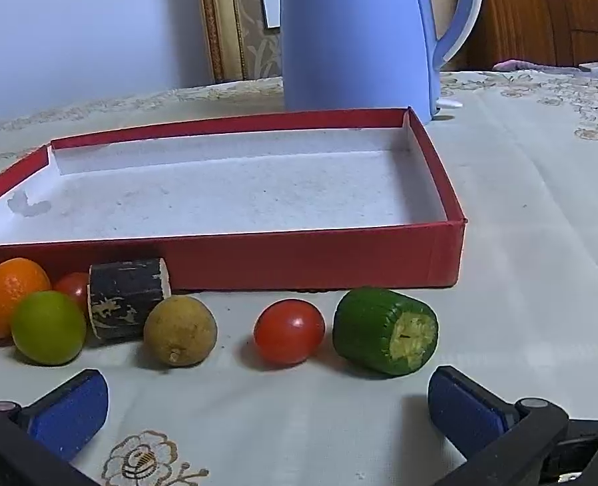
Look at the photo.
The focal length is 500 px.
farther object (the spot at pixel 38,142 | the spot at pixel 181,63): The spot at pixel 181,63
nearer of the spot at pixel 427,349 and the spot at pixel 166,441: The spot at pixel 166,441
the spot at pixel 166,441 to the spot at pixel 509,47 straight line: 1.177 meters
closer one (the spot at pixel 170,462, the spot at pixel 509,47): The spot at pixel 170,462
the spot at pixel 121,227 camera range: 0.311 meters
true distance the spot at pixel 427,349 to the spot at pixel 121,227: 0.217 meters
